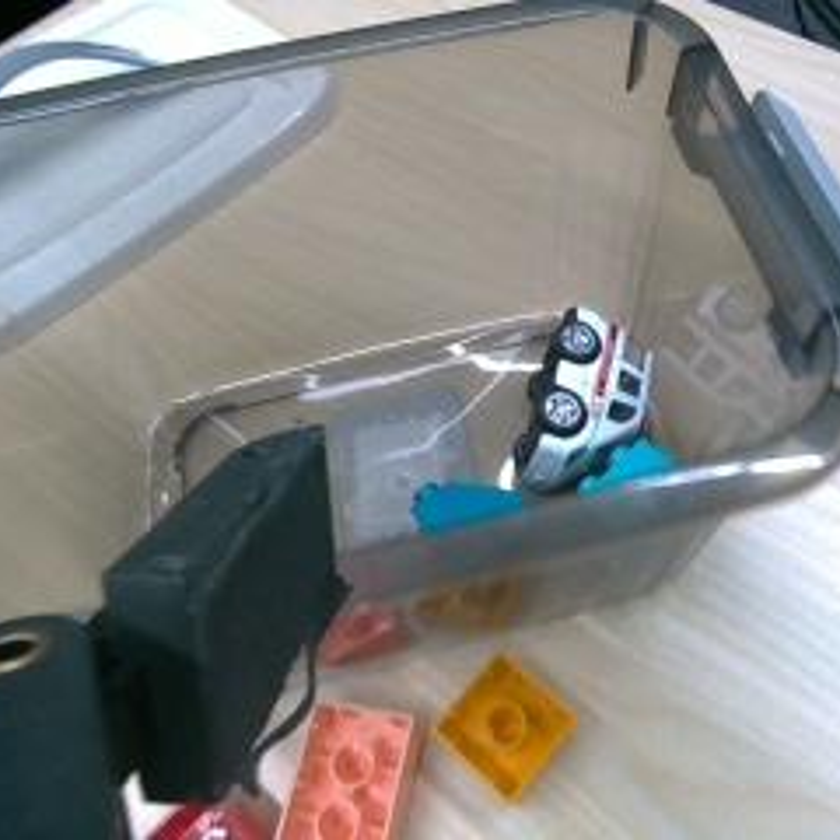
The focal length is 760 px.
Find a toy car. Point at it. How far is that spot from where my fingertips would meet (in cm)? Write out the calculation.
Where the fingertips would meet: pixel (594, 464), depth ≈ 11.2 cm
Toy car: pixel (586, 397), depth ≈ 25.6 cm
Forward = object depth - fingertip depth = 25.6 - 11.2 = 14.4 cm
Right of the fingertips ≈ 0.9 cm
Down from the fingertips ≈ -1.4 cm
Straight-line distance = √(forward² + right² + down²) = √(14.4² + 0.9² + (-1.4)²) = 14.5 cm
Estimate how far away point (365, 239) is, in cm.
27.9
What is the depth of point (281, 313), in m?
0.304
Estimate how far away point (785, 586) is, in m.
0.266
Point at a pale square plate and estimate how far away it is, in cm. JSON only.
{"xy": [393, 449], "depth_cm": 29.4}
